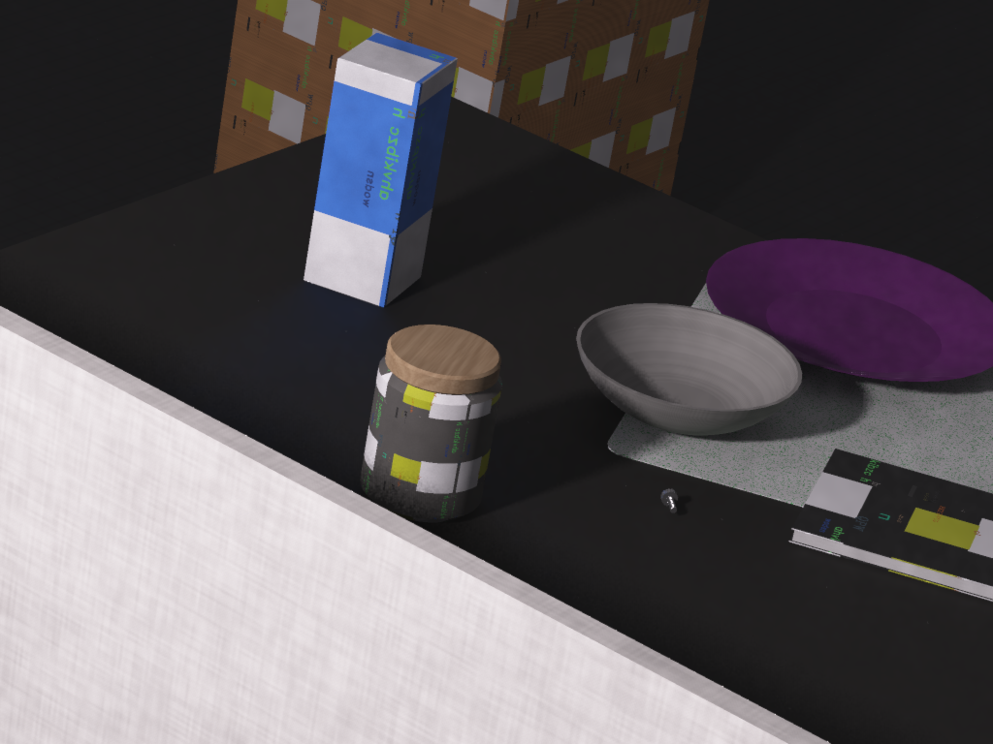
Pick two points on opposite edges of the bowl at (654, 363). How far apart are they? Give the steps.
Physical size: about 16.6 cm
Endpoints: (578, 348), (795, 392)
Size in the image = sqrt((795 - 578)^2 + (392 - 348)^2) = 221 px
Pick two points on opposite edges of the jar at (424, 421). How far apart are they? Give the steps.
Physical size: about 8.6 cm
Endpoints: (371, 413), (493, 433)
Size in the image = sqrt((493 - 371)^2 + (433 - 413)^2) = 124 px
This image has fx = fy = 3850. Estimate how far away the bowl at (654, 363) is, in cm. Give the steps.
Distance from the camera = focal length * physical size / size in the image = 3850 * 16.6 / 221 = 289.2 cm
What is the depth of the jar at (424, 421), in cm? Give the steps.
Distance from the camera = focal length * physical size / size in the image = 3850 * 8.6 / 124 = 267.0 cm
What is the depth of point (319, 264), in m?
2.992
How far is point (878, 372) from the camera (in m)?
3.011
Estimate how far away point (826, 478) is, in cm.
282.3
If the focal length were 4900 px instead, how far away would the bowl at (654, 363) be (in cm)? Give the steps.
Distance from the camera = focal length * physical size / size in the image = 4900 * 16.6 / 221 = 368.1 cm
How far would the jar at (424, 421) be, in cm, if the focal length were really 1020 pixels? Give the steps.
Distance from the camera = focal length * physical size / size in the image = 1020 * 8.6 / 124 = 70.7 cm
